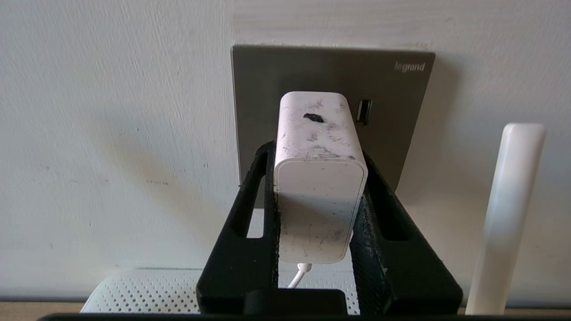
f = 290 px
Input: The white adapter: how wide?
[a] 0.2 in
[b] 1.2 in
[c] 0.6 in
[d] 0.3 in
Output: b
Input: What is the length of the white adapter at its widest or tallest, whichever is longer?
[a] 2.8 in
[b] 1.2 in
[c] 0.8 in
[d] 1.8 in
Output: a
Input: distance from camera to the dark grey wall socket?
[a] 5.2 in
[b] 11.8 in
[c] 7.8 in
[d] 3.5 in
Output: a
